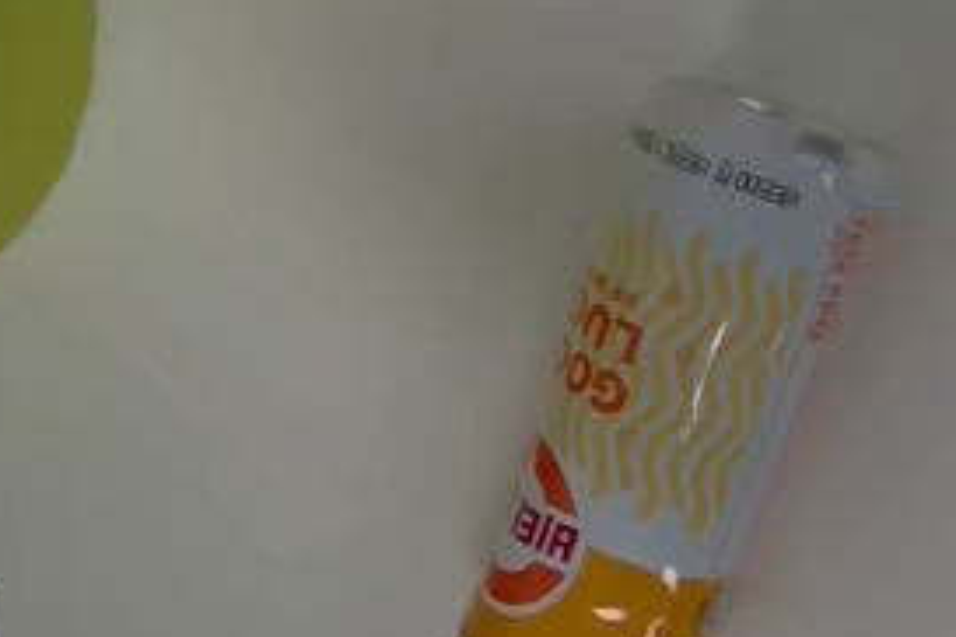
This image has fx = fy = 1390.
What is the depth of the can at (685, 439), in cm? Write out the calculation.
Real size ≈ 4.5 cm
Edge pixels: (550, 389), (770, 471)
Size in pixels = √((770 - 550)² + (471 - 389)²) = 235 px
Depth = focal length · real size / size in pixels = 1390 · 4.5 / 235 = 26.6 cm
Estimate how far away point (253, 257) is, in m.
0.350
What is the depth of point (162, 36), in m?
0.358
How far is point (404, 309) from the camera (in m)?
0.333
